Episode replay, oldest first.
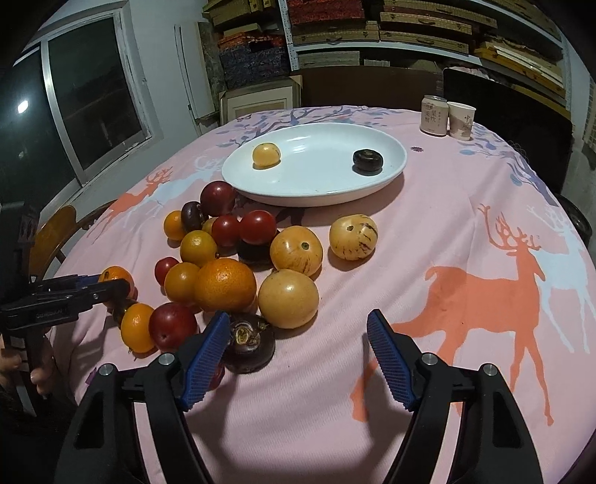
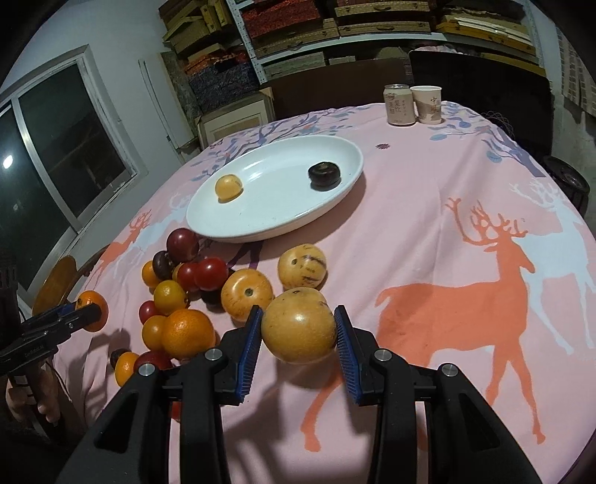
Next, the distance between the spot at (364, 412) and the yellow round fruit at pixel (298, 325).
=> They're about 7.8 centimetres apart.
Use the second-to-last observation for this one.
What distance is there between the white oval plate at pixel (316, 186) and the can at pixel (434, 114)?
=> Straight line: 36.2 centimetres.
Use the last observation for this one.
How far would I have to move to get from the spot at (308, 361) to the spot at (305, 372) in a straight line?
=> They're about 4.8 centimetres apart.
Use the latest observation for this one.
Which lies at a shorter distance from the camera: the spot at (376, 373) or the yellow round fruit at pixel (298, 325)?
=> The spot at (376, 373) sits closer.
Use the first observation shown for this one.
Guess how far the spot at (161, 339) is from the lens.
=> Depth: 13.2 centimetres.
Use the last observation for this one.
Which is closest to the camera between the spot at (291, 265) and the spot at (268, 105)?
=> The spot at (291, 265) is closer.
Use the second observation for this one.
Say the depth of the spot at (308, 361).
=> That's 10.3 centimetres.
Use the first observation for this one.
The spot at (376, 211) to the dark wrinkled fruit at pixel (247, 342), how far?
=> approx 18.4 centimetres
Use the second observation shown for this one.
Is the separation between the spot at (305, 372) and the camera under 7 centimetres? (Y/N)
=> N.
